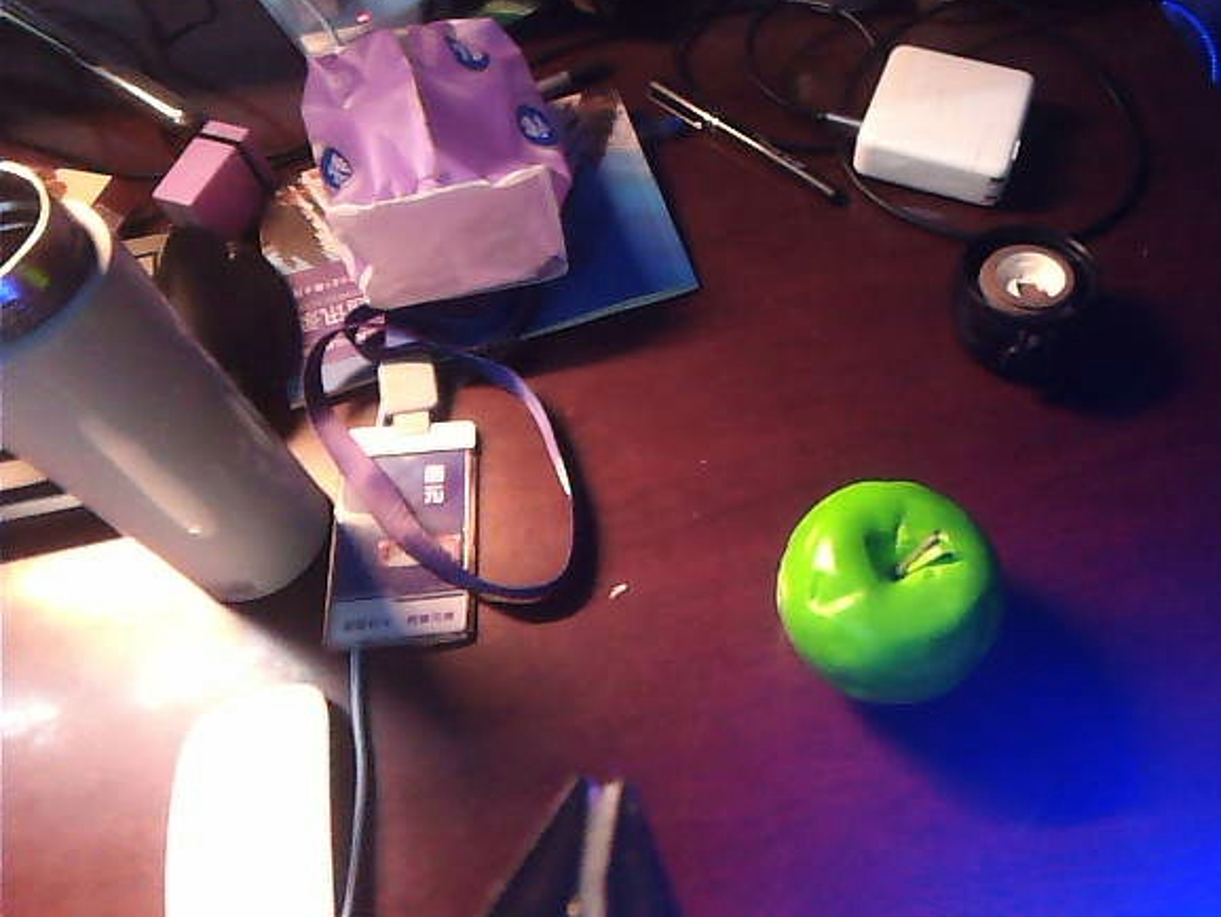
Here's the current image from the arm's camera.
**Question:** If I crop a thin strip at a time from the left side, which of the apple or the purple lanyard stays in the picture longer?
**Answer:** the apple

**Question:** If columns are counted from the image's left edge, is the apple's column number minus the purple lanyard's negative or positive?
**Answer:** positive

